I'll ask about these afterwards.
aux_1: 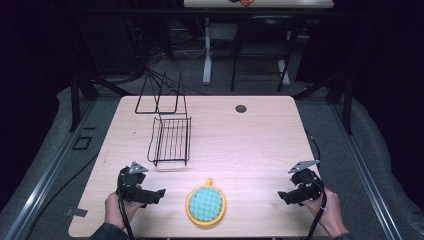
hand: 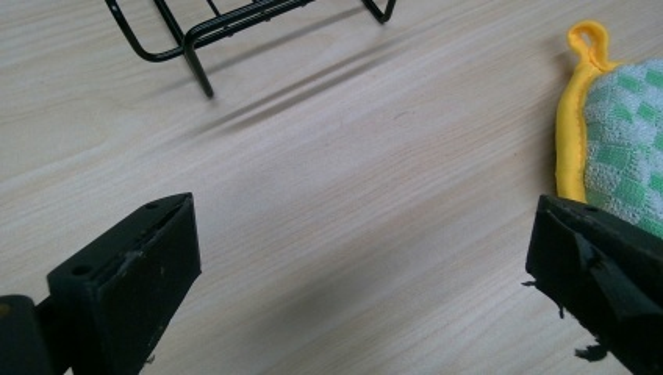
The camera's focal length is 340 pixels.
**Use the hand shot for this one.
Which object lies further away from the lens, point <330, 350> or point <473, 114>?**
point <473, 114>

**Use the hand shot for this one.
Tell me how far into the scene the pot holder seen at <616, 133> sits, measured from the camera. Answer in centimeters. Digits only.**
14.8

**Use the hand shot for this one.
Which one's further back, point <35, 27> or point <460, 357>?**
point <35, 27>

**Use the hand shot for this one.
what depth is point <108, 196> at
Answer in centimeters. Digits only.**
15.3

